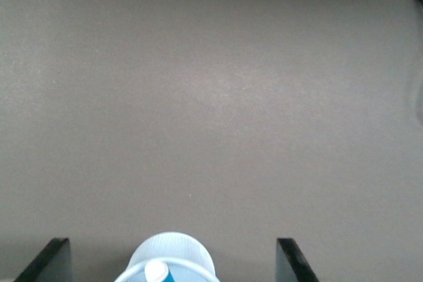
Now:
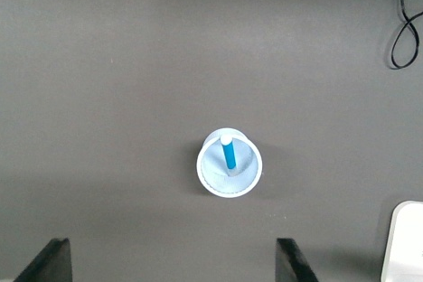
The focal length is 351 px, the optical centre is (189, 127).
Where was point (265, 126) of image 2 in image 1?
[237, 228]
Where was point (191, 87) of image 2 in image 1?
[109, 161]
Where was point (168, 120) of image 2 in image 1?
[68, 220]
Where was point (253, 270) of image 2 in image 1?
out of view
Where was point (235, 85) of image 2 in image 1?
[184, 157]
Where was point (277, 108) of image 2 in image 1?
[256, 196]
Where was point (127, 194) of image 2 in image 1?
out of view
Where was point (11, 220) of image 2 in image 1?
out of view
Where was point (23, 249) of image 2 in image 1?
out of view
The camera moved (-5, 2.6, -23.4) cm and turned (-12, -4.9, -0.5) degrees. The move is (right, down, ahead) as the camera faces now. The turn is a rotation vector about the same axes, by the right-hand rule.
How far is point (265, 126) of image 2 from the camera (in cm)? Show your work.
In image 1: (237, 228)
Lens distortion: small
Without the rotation = (237, 228) rotated by (12, 4.9, 0.5) degrees = (265, 153)
Disparity in y = 153 - 126 = 27 px
Pixels from centre = 153 - 127 = 26 px
Depth = (focal length * move down - pixels from centre * move ahead) / disparity = (351 * 2.6 - 26 * (-23.4)) / 27 = (912.6 - (-608.4)) / 27 = 1521 / 27 = 56.3 cm
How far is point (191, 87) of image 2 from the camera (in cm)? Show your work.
In image 1: (109, 161)
Lens distortion: small
Without the rotation = (109, 161) rotated by (12, 4.9, 0.5) degrees = (140, 87)
Disparity in x = 140 - 191 = -51 px
Pixels from centre = 140 - 189 = -49 px
Depth = (focal length * move right - pixels from centre * move ahead) / disparity = (351 * (-5) - (-49) * (-23.4)) / (-51) = (-1755 - 1146.6) / (-51) = -2901.6 / (-51) = 56.9 cm
